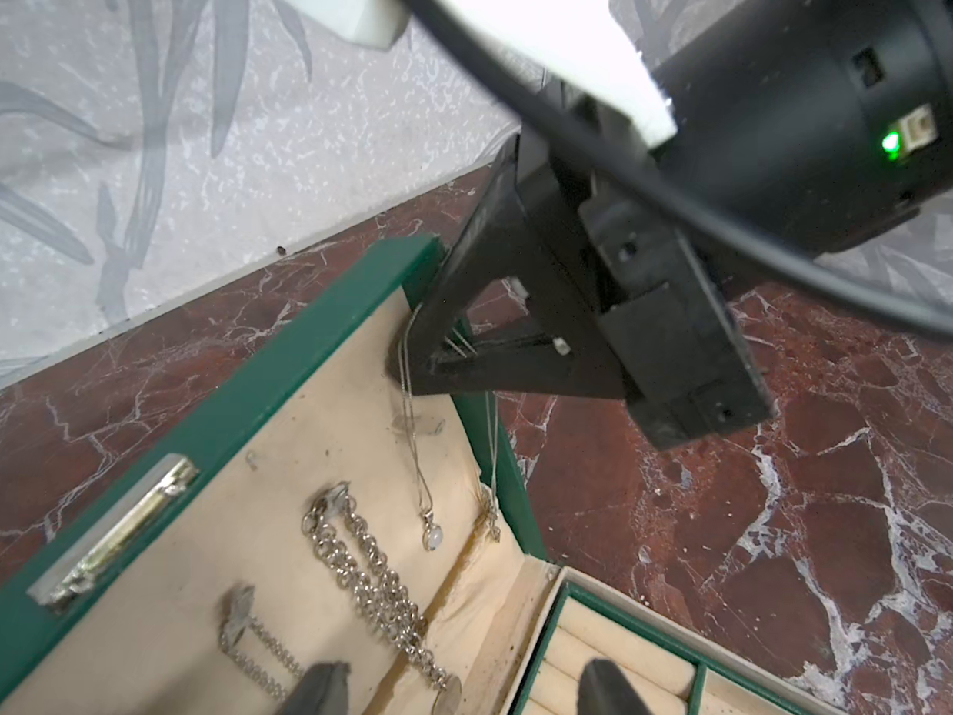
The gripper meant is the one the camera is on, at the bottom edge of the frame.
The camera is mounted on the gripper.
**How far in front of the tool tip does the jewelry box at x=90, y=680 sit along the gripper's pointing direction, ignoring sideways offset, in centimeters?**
1 cm

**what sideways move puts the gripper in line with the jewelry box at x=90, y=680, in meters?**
left: 0.08 m

